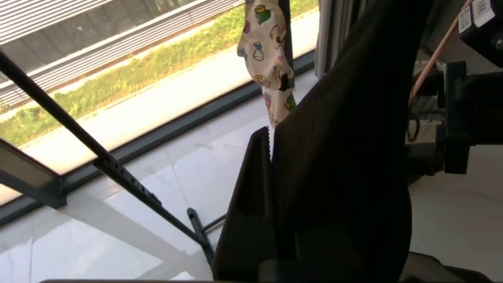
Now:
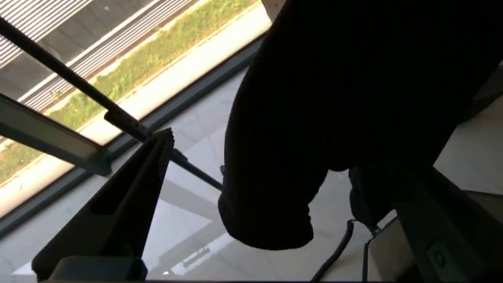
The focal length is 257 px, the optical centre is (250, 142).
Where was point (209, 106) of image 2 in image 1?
[181, 146]
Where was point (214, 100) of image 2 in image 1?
[186, 140]
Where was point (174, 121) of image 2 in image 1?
[144, 157]
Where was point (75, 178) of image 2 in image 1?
[19, 209]
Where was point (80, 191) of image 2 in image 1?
[24, 223]
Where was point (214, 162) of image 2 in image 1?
[180, 202]
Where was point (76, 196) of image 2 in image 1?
[18, 228]
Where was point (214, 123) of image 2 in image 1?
[185, 163]
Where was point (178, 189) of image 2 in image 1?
[140, 227]
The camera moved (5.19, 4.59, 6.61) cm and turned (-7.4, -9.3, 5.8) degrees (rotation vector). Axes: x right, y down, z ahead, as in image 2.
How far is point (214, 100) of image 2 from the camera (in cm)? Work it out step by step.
Match in image 1: (186, 140)
Lens distortion: small
Without the rotation = (186, 140) rotated by (7.4, 9.3, -5.8) degrees = (227, 111)
Parallax in x = 227 - 214 = 13 px
Pixels from centre = 227 - 250 = -23 px
Depth = (focal length * move right - pixels from centre * move ahead) / parallax = (257 * 5.19 - (-23) * 6.61) / 13 = (1333.83 - (-152.03)) / 13 = 1485.86 / 13 = 114.3 cm
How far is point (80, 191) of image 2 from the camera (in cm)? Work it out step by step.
Match in image 1: (24, 223)
Lens distortion: small
Without the rotation = (24, 223) rotated by (7.4, 9.3, -5.8) degrees = (101, 198)
Parallax in x = 101 - 80 = 21 px
Pixels from centre = 101 - 250 = -149 px
Depth = (focal length * move right - pixels from centre * move ahead) / parallax = (257 * 5.19 - (-149) * 6.61) / 21 = (1333.83 - (-984.89)) / 21 = 2318.72 / 21 = 110.4 cm
